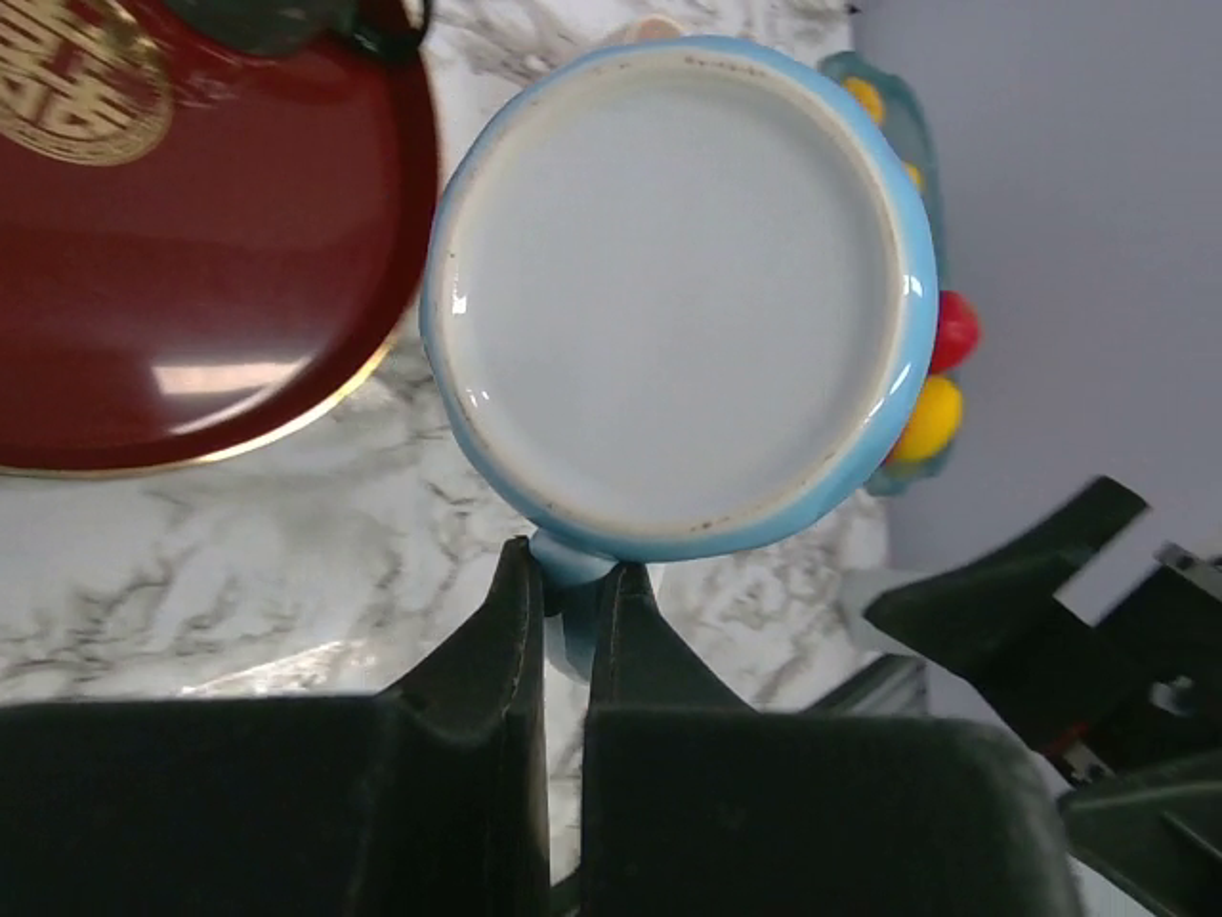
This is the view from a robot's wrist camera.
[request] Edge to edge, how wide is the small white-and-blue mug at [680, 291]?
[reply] roughly 3.0 inches
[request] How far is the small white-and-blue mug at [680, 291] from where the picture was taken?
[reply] Somewhere near 4.4 inches.
